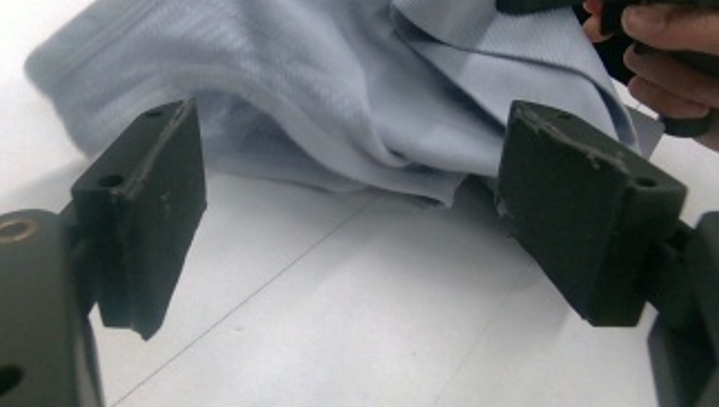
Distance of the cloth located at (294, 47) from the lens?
about 20.5 centimeters
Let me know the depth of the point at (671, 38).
about 22.4 centimeters
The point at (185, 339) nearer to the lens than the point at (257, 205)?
yes
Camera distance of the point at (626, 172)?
about 8.2 centimeters
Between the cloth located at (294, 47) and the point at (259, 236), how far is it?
about 9.7 centimeters
